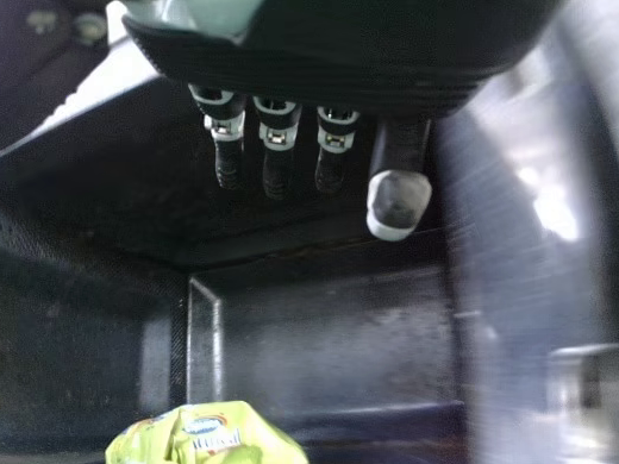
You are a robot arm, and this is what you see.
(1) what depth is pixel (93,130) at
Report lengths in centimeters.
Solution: 20.2 centimeters.
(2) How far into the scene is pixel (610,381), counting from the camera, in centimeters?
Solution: 7.0 centimeters.
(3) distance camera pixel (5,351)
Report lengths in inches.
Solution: 9.0 inches.
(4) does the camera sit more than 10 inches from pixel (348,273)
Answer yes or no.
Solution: Yes.
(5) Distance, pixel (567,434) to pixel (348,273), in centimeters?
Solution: 27.5 centimeters.
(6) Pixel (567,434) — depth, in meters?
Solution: 0.073 meters.
